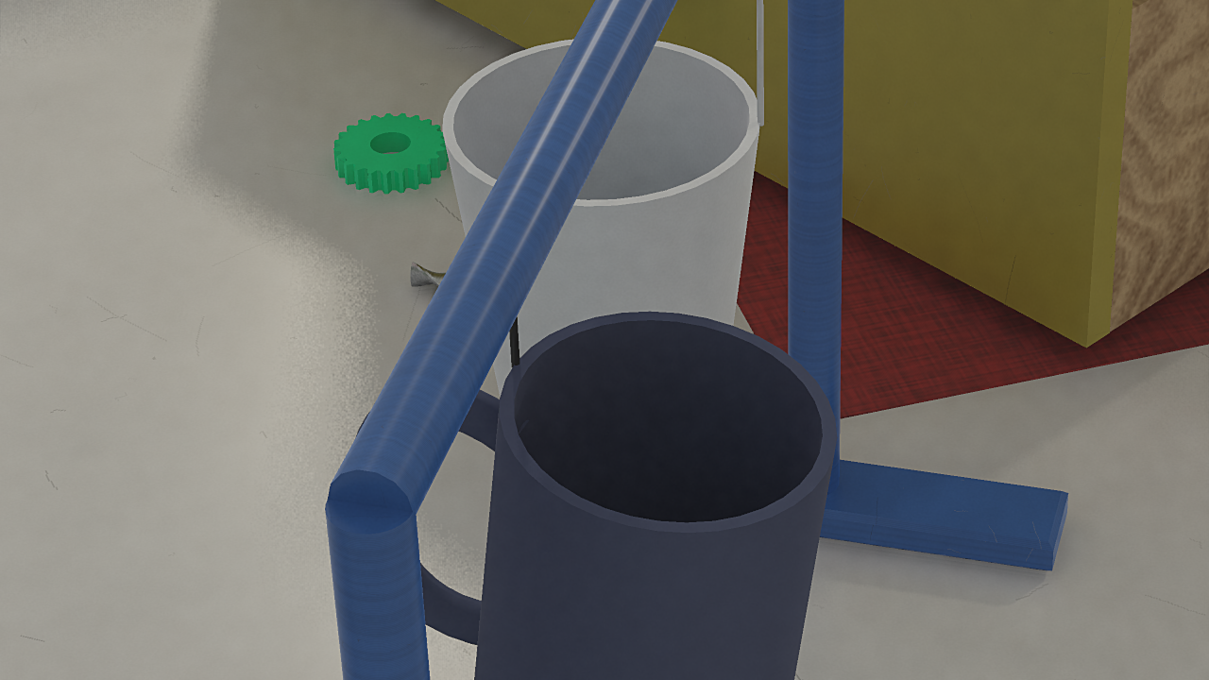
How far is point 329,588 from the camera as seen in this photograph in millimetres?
1044

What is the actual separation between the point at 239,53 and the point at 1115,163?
397mm

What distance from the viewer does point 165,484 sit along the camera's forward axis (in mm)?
1090

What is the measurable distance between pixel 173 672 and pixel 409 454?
430 millimetres

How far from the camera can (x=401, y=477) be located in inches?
23.57

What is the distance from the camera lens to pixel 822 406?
2.246 feet

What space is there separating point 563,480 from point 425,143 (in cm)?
53.0

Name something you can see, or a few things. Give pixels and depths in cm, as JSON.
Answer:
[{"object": "gear", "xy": [390, 169], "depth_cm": 122.5}]

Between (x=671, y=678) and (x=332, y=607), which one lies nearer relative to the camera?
(x=671, y=678)

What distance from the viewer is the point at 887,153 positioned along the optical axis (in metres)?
1.15

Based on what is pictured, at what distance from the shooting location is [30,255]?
120.3 cm

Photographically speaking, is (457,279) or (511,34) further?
(511,34)

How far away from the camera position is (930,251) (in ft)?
3.78

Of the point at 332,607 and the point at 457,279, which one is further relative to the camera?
the point at 332,607

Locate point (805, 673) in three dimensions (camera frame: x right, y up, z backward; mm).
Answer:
(61, -102, -1004)

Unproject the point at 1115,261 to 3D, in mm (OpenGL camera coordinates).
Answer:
(172, 26, -1106)

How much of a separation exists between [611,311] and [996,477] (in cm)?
22.9

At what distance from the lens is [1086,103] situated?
106.1 cm
